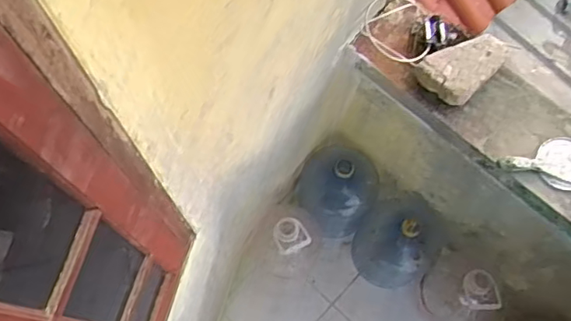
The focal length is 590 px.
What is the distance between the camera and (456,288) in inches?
71.58

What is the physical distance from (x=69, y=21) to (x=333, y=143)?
4.877ft

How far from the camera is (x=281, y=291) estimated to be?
2.102 m

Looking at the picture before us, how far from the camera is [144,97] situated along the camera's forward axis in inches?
31.10

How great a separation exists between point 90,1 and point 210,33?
277 millimetres

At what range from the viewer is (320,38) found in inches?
48.65

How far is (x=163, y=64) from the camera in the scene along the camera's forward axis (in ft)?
2.598

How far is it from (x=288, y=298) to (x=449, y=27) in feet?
3.751

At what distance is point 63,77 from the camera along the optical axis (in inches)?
22.82

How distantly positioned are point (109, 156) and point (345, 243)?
1.463m

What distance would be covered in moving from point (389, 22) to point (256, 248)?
967 millimetres

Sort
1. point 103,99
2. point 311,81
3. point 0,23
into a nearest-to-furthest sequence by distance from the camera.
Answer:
point 0,23 < point 103,99 < point 311,81

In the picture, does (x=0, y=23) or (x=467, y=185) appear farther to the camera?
(x=467, y=185)

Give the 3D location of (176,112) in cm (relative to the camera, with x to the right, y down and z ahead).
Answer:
(-17.3, -7.6, 92.7)

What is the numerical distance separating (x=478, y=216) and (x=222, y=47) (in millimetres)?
1086

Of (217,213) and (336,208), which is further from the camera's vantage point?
(336,208)

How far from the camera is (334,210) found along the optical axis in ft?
6.774

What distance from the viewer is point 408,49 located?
1381 mm

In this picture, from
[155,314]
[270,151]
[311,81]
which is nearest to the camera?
[155,314]

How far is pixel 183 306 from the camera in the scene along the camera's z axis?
1.420 metres

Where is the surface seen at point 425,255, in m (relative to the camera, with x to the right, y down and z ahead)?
(0.447, 0.305, 1.877)

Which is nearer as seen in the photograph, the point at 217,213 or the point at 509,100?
the point at 509,100

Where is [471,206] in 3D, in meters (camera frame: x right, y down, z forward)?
(0.543, 0.135, 1.715)
